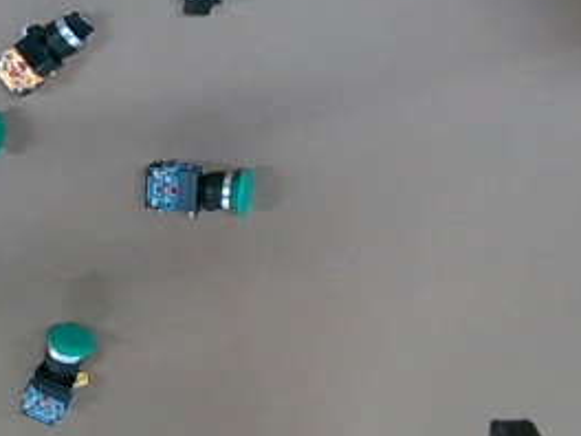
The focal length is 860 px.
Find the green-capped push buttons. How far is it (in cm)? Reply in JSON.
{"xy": [199, 188], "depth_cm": 65.0}
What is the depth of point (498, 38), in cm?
65.2
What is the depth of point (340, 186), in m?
0.68
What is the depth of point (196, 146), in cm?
67.0
